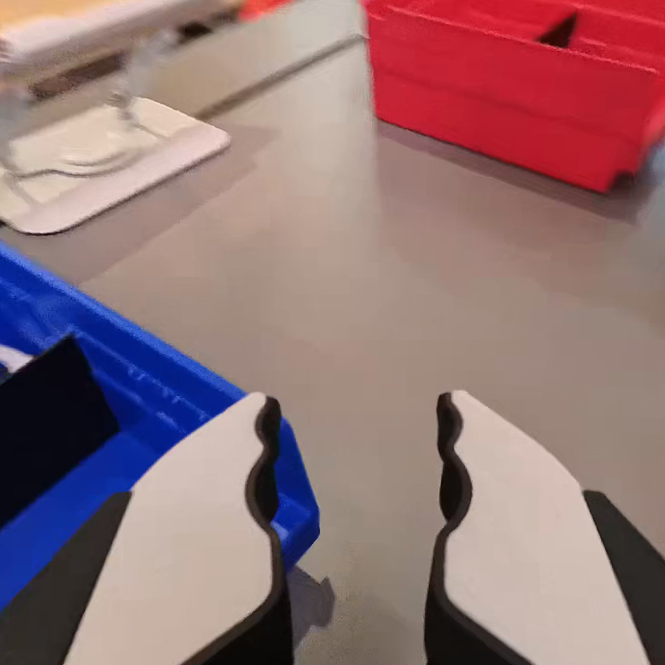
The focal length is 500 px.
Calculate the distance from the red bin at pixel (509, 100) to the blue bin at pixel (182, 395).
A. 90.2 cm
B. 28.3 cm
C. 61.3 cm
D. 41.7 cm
D
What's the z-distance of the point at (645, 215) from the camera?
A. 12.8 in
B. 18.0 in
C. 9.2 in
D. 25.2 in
B
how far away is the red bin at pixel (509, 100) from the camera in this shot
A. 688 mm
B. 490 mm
B
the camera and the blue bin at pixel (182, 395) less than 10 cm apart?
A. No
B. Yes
A
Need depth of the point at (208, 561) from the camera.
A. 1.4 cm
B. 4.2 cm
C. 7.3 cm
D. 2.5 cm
C
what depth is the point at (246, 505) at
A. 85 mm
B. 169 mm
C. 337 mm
A
